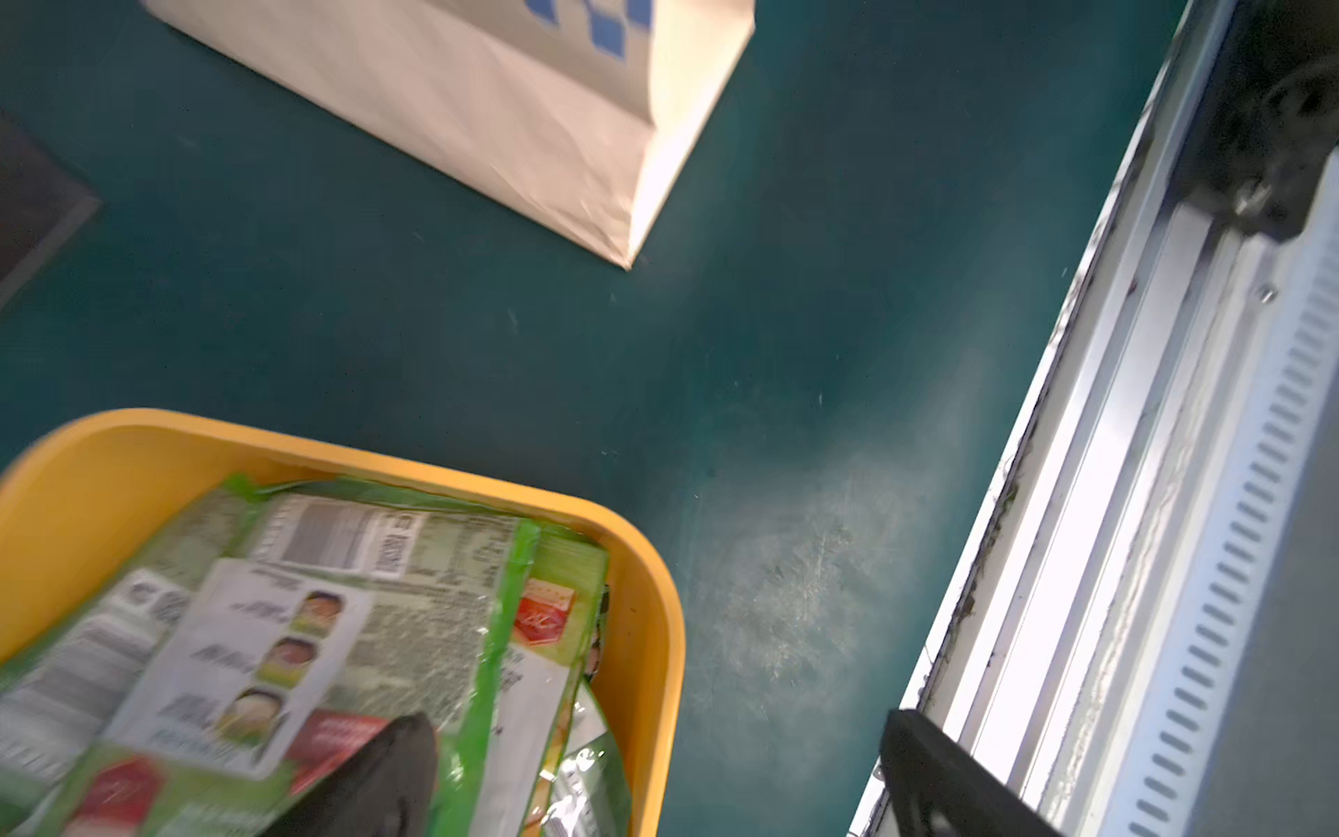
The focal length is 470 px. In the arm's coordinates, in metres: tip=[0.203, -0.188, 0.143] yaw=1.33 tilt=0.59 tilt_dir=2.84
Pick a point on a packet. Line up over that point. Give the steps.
Packet: at (560, 602)
Going straight down, the gripper lands at: (654, 624)
Error right in the image ≈ -0.035 m
Error up in the image ≈ 0.005 m
Image right, in the arm's axes = (cos(yaw), sin(yaw)) = (cos(1.33), sin(1.33)) = (0.238, 0.971)
Image up, in the arm's axes = (-sin(yaw), cos(yaw)) = (-0.971, 0.238)
Move = error right * image right + error up * image up = -0.035 * (0.238, 0.971) + 0.005 * (-0.971, 0.238) = (-0.013, -0.033) m
Goal = tip + move = (0.203, -0.188) + (-0.013, -0.033) = (0.190, -0.221) m
Length of the move = sqrt((-0.013)^2 + (-0.033)^2) = 0.035 m
Lined up before moving (within 0.02 m)? 0.035 >= 0.02, so no
